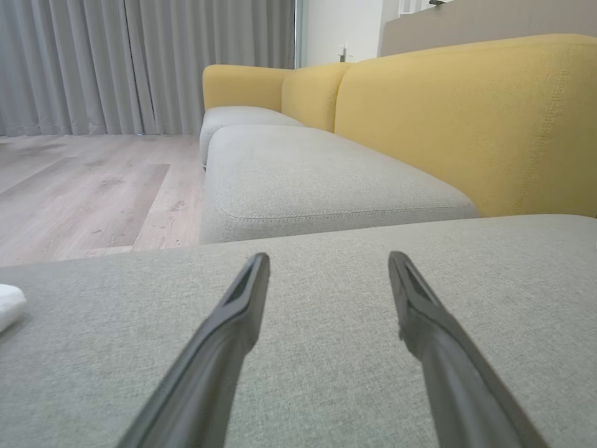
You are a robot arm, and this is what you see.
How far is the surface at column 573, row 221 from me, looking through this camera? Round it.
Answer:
16 inches
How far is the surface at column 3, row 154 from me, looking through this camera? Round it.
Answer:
90 inches
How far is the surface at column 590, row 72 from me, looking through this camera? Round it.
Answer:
20 inches
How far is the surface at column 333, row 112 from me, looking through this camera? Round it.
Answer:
62 inches
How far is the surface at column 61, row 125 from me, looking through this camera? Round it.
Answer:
119 inches
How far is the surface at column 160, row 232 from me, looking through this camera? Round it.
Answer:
47 inches
